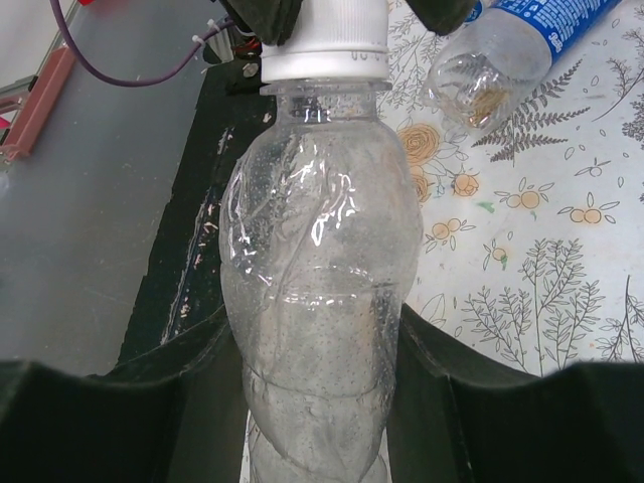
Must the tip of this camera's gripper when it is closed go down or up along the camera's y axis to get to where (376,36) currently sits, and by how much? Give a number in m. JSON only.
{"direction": "up", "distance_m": 0.065}

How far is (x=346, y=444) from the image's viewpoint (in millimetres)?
93

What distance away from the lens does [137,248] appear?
41.1cm

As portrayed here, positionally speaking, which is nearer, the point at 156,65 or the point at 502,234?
the point at 502,234

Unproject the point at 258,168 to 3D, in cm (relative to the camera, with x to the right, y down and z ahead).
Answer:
(-1.5, -1.8, 9.3)

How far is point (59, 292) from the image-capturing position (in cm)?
43.9

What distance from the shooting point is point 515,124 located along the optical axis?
0.939 feet

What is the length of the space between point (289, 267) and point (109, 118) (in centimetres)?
56.8

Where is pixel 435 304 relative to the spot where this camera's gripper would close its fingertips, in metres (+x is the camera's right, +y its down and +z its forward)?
(0.076, 0.019, 0.112)

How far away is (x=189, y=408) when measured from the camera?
68 mm

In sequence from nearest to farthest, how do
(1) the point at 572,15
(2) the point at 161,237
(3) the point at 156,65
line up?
(1) the point at 572,15, (2) the point at 161,237, (3) the point at 156,65

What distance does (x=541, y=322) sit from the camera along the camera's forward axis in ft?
0.758

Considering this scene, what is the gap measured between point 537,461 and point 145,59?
25.95 inches

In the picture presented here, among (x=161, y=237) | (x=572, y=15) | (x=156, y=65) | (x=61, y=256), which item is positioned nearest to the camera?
(x=572, y=15)

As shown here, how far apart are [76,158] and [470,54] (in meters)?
0.518

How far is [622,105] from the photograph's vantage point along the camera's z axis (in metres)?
0.259

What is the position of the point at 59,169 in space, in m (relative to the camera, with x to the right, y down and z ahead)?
(-0.369, -0.107, 0.549)

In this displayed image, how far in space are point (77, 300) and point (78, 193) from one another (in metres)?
0.158

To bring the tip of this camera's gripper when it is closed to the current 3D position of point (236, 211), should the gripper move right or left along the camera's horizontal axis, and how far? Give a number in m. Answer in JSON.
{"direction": "left", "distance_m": 0.019}

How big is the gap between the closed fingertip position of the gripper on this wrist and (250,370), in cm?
5.5

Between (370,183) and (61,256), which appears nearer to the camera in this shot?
(370,183)

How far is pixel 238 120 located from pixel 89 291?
0.797 ft

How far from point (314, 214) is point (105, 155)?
52.0 cm

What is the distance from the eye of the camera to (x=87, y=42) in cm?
67.9

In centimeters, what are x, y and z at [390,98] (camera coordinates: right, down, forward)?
(6.0, -12.9, 34.4)

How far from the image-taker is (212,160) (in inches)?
16.28

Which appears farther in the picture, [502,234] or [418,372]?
[502,234]
